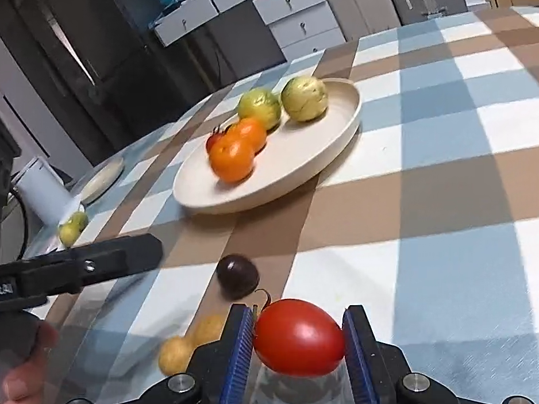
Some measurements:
how wide would u say the dark round fruit at (x=237, y=273) is
(Unit: cm) Reply in plain English.
Close to 2.5 centimetres.
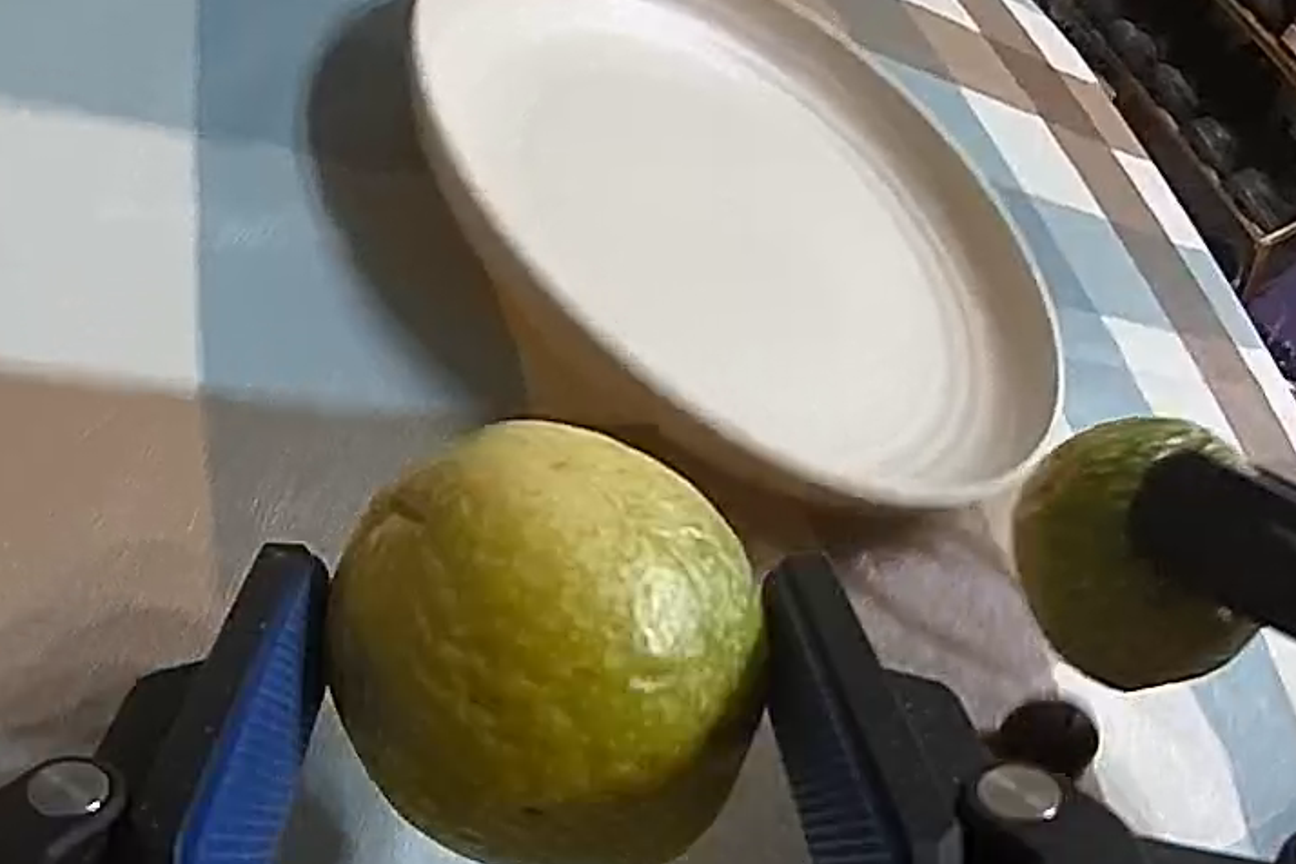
how wide would u say the yellow-green fruit at (x=547, y=618) is
(Unit: cm) Reply in plain English.
Close to 4.6 centimetres.
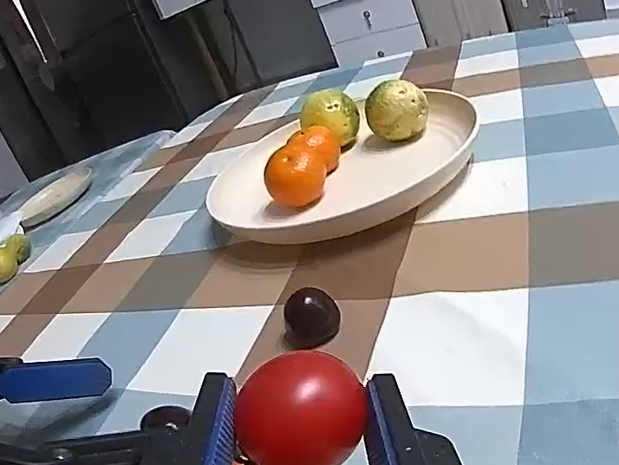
how wide would u say the red tomato at (x=304, y=407) is
(Unit: cm) Reply in plain English.
Close to 3.0 centimetres.
